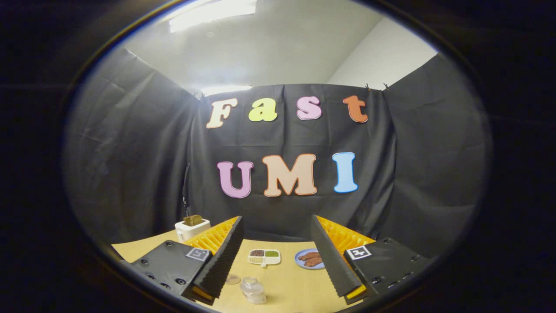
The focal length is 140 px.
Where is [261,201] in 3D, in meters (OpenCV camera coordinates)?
(-0.133, 0.302, 0.903)

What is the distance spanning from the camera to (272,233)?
0.88m

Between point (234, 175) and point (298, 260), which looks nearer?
point (298, 260)

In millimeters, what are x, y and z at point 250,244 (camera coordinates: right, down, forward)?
(-167, 501, 624)

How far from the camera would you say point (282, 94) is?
1.07 metres

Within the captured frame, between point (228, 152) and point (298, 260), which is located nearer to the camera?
point (298, 260)

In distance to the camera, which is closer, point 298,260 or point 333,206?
point 298,260

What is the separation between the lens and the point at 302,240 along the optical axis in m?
0.83

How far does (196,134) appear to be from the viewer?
112.9 centimetres

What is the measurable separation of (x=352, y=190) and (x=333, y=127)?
503 mm

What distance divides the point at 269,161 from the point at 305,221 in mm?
507

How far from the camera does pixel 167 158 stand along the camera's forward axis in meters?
0.96

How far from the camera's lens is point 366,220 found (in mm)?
741

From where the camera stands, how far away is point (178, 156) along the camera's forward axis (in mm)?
1066

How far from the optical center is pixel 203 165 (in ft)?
3.50

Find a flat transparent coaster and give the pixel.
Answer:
[233, 279]

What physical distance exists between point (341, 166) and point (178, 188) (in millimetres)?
1338

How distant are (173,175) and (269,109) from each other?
106.6 cm
